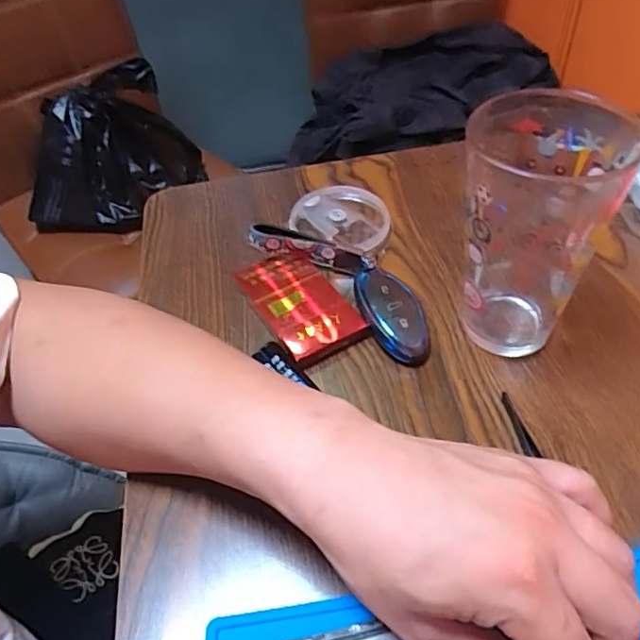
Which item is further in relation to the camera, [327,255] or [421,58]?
[421,58]

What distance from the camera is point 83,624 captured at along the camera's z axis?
0.479m

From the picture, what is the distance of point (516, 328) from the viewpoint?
0.379 metres

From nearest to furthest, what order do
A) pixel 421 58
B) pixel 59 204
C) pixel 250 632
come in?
pixel 250 632, pixel 59 204, pixel 421 58

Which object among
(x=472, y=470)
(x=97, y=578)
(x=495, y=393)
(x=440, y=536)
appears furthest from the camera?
(x=97, y=578)

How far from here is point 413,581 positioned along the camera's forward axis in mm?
208

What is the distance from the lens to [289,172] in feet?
1.757

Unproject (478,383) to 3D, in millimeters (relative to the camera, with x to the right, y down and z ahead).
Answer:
(101, 41, 358)

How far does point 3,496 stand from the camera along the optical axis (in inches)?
22.33

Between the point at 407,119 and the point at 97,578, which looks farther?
the point at 407,119

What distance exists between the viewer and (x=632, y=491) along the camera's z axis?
0.997 ft

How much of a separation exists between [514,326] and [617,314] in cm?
7.2

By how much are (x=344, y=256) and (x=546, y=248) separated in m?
0.143

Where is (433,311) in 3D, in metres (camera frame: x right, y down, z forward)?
(0.083, -0.006, 0.409)

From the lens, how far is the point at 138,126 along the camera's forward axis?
98.4cm

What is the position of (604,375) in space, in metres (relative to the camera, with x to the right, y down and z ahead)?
(0.179, 0.035, 0.351)

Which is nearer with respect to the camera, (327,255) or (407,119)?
(327,255)

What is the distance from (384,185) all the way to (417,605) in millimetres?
391

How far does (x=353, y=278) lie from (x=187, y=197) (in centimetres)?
19.1

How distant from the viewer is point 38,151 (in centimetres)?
96.8

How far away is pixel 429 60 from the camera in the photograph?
1.162 meters

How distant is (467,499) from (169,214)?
0.380 meters

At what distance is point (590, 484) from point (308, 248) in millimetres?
252
